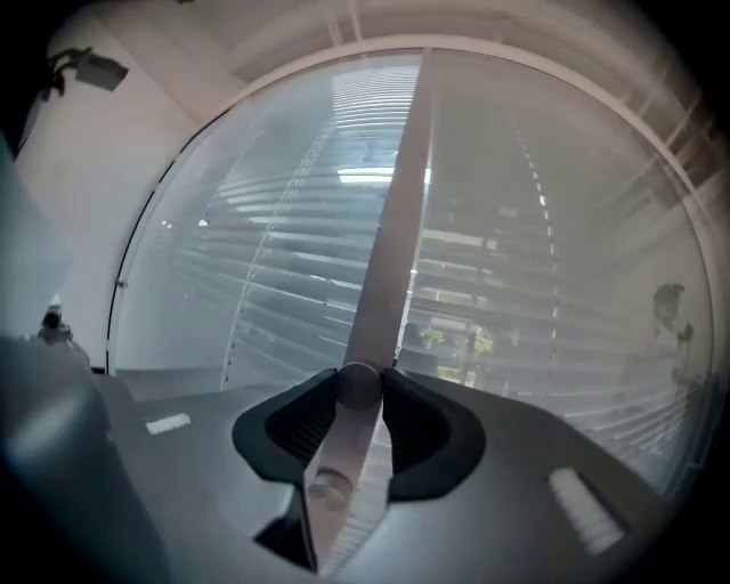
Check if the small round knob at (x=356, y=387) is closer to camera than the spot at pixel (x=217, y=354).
Yes
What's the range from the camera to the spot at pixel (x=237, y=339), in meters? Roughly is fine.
Around 0.17 m
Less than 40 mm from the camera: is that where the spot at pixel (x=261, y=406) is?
No
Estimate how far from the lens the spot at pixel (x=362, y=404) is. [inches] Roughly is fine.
Around 4 in
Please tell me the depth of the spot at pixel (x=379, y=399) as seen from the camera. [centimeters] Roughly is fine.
Around 9 cm
